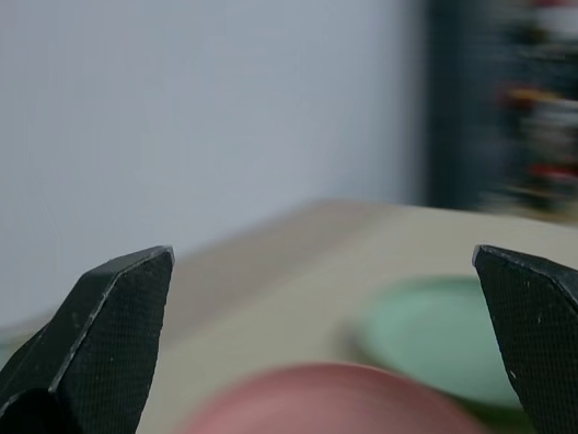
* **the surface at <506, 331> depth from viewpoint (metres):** 0.09
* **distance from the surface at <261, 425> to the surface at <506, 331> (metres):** 0.24
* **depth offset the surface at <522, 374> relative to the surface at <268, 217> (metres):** -0.73
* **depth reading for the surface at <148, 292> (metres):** 0.09
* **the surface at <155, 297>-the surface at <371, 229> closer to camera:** surface at <155, 297>
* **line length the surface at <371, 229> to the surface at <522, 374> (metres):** 0.66
